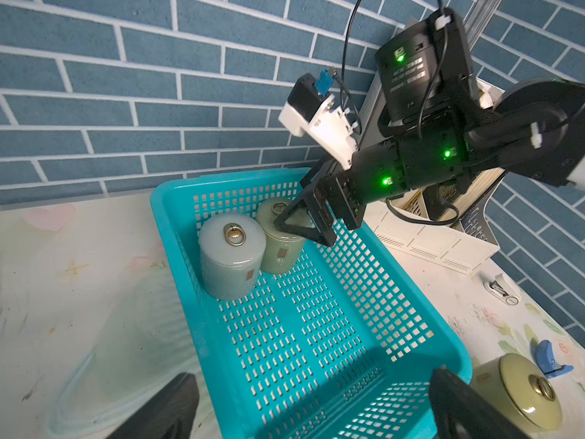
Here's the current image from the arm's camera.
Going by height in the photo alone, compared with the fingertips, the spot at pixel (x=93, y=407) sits lower.
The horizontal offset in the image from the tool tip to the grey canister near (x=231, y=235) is 9.7 centimeters left.
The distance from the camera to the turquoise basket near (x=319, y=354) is 33.7 centimeters.
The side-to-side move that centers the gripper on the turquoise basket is 0.9 centimeters right.
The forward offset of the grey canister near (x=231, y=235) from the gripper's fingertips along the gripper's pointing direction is 19.8 centimeters.
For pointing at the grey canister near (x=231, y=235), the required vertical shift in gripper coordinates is down.
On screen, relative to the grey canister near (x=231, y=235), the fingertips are lower.
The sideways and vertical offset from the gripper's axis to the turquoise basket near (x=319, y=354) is 0.9 centimeters right and 20.0 centimeters down.
